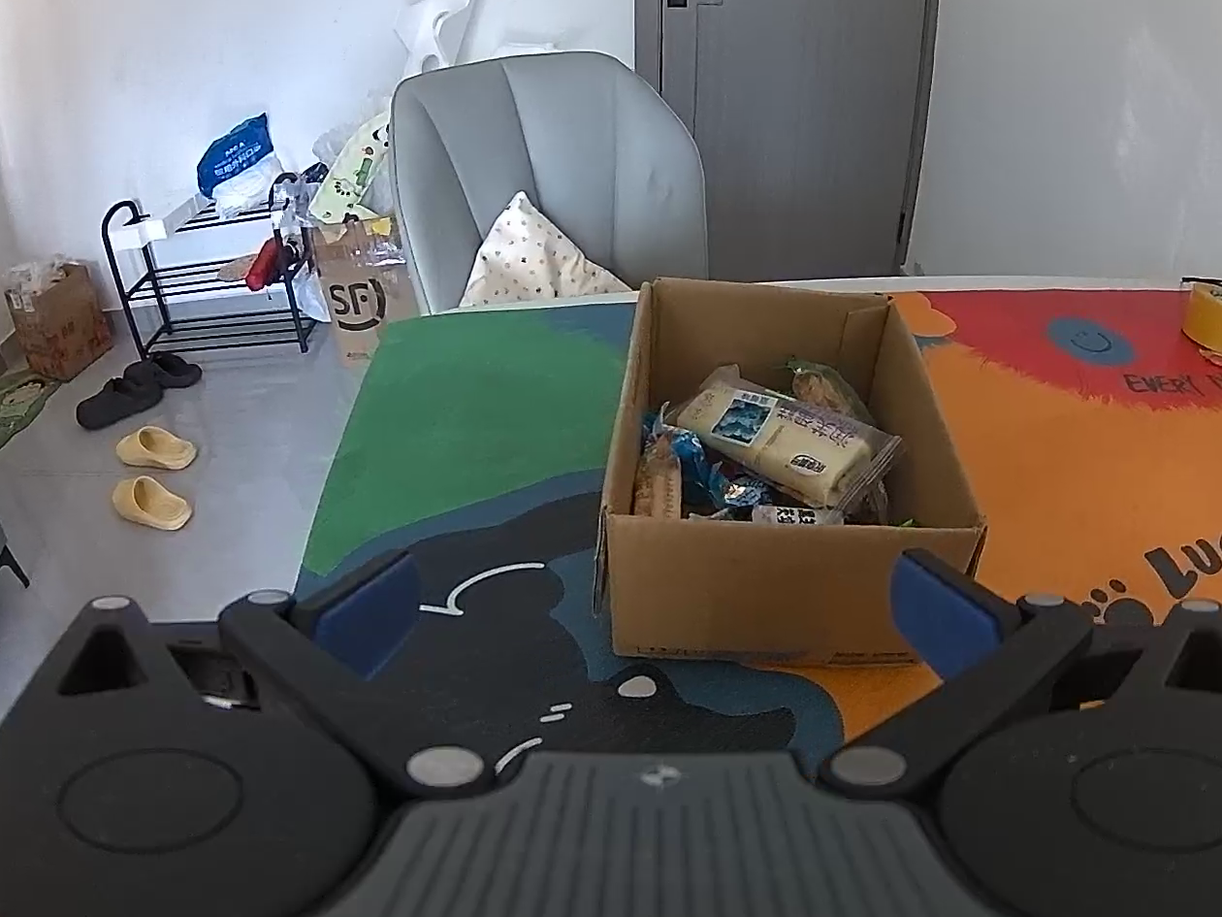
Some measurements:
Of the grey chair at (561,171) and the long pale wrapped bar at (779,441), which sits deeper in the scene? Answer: The grey chair, it's more distant.
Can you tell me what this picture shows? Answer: A gripper's two dark jaws reach toward an open box of packaged items on a colourfully painted table, with a chair, a rack and some footwear in the room behind.
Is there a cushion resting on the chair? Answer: Yes, a spotted white one.
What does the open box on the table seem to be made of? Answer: Brown cardboard.
